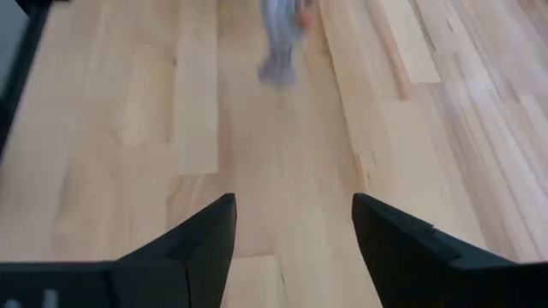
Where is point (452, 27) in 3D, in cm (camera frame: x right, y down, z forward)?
(25.1, -17.9, 38.2)

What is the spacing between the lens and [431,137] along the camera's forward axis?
303 mm

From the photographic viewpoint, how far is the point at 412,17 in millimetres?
383

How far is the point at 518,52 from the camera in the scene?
0.374 meters

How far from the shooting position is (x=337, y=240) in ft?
0.809

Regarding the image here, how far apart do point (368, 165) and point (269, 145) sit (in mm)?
103

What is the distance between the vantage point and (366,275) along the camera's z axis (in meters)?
0.237

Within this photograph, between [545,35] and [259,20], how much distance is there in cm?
40.9

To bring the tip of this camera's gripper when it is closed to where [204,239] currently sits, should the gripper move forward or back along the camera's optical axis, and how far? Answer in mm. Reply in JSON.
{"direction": "back", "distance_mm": 42}

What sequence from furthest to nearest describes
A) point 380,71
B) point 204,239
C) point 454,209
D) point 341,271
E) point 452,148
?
point 380,71, point 452,148, point 454,209, point 341,271, point 204,239

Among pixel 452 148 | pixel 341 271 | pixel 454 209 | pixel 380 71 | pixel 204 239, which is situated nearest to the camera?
pixel 204 239

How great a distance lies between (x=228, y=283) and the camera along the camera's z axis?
22.4 centimetres

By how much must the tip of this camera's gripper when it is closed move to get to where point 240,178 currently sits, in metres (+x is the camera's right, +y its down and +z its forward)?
(-0.041, 0.002, 0.153)

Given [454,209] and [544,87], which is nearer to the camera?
[454,209]

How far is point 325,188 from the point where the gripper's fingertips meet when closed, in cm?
16.3

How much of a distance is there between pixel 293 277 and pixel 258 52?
0.813ft

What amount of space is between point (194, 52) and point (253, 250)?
229mm

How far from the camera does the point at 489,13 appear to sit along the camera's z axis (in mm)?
404

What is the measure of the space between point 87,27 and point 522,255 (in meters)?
0.517

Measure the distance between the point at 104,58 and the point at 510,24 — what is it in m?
0.546

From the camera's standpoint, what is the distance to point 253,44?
0.333 meters

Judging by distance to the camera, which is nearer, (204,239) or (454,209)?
(204,239)

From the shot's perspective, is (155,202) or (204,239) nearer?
(204,239)

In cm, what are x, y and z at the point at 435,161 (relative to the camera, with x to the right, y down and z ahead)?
(17.2, 0.5, 29.0)

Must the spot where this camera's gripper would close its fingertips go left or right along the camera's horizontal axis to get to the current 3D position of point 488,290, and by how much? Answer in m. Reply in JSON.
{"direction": "right", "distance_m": 0.028}

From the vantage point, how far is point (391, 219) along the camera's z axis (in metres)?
0.081

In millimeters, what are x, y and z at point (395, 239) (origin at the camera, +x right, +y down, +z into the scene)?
(34, 23, 77)
